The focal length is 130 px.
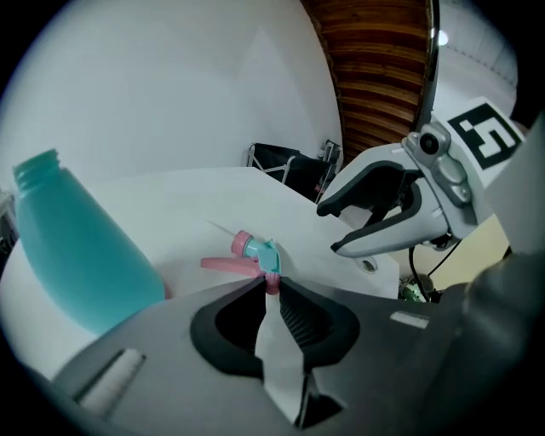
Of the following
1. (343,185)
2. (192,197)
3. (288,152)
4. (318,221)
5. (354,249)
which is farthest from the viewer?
(288,152)

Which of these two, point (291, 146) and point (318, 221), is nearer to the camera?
point (318, 221)

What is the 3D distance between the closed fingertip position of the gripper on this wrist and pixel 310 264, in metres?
0.09

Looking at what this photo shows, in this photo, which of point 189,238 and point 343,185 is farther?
point 189,238

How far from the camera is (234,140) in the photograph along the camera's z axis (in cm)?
105.4

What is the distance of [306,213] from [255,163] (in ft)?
3.33

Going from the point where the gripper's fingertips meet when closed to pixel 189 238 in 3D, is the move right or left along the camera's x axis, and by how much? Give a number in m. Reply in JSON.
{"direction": "left", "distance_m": 0.127}

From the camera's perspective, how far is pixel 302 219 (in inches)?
10.99

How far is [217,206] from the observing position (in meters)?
0.24

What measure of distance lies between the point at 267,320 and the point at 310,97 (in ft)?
6.61

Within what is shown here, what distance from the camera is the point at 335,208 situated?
10.9 cm

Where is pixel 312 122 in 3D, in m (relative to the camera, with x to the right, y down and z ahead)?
(0.550, -1.298, 1.526)

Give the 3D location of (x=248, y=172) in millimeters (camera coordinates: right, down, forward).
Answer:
(-91, -159, 463)

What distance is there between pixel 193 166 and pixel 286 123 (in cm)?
110.2

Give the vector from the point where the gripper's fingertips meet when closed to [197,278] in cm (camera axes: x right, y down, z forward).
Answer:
(-9.2, 1.8, 1.4)

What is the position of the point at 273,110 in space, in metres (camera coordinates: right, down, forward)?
(0.011, -1.070, 1.099)

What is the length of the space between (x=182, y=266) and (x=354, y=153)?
11.286ft

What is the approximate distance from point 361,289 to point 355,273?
3.0cm

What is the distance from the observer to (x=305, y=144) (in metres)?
1.70

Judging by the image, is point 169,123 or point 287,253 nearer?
point 287,253

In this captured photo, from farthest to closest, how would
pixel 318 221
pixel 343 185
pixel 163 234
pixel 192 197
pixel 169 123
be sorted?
pixel 169 123
pixel 318 221
pixel 192 197
pixel 163 234
pixel 343 185

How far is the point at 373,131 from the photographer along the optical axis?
5.507 ft

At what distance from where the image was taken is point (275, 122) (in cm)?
119.6

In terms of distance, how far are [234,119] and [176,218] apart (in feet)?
3.69

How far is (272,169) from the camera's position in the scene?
102.5cm

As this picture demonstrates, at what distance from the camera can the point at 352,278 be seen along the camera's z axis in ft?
0.58

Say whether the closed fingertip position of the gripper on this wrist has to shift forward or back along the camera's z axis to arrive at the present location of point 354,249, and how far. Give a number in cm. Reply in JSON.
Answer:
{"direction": "back", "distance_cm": 2.6}
